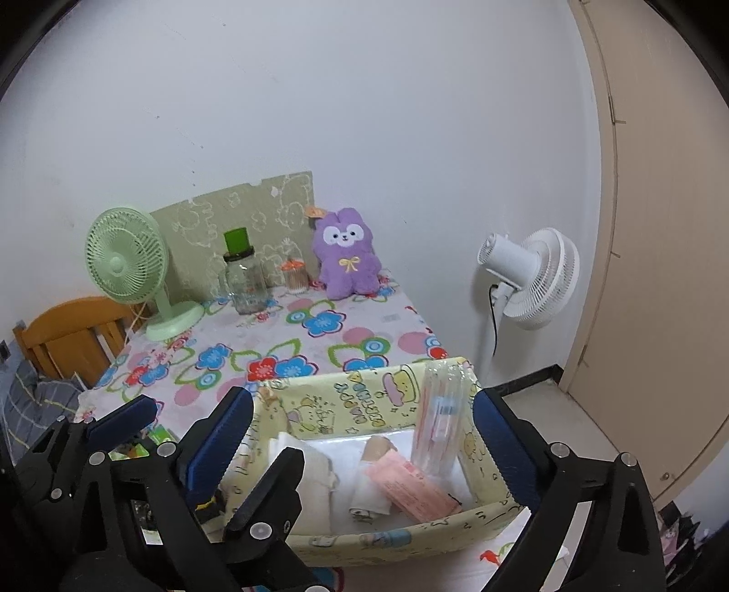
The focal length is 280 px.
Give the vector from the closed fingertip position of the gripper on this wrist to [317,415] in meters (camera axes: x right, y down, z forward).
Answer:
(-0.045, 0.066, 0.133)

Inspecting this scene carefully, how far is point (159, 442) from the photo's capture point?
255 millimetres

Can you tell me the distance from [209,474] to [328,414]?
0.20 m

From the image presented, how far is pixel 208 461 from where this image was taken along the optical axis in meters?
0.07

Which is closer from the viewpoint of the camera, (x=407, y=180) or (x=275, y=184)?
(x=275, y=184)

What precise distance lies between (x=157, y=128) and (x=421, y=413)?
2.748ft

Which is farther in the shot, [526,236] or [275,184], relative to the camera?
[526,236]

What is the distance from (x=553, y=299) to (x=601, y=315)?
610 mm

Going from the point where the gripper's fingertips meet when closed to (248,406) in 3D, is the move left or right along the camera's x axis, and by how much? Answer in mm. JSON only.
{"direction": "left", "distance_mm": 47}

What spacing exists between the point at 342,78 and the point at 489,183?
497 mm

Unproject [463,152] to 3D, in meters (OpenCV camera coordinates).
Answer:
(0.275, -0.436, 0.638)

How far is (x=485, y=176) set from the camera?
0.68m

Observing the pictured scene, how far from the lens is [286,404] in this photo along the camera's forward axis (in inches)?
10.08

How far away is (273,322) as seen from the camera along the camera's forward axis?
55.2 centimetres

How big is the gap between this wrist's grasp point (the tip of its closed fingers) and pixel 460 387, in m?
0.14

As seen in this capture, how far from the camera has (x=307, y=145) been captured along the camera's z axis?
578mm

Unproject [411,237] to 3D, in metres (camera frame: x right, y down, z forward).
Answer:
(0.133, -0.204, 0.731)

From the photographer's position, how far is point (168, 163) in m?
0.51

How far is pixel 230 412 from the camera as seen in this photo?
0.286ft

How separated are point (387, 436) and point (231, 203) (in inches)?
24.77

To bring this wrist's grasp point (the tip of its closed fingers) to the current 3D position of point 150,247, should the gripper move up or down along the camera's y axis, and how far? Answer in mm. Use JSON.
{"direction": "up", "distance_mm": 165}

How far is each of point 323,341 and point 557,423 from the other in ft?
3.79

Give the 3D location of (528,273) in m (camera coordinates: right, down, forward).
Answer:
(0.422, -0.100, 0.618)

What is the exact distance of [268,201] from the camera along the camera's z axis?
2.055 feet

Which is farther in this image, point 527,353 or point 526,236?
point 527,353

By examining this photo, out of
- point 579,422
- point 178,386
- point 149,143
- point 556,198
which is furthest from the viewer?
point 579,422

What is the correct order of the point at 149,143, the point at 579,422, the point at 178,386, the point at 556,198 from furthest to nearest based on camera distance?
the point at 579,422 → the point at 556,198 → the point at 149,143 → the point at 178,386
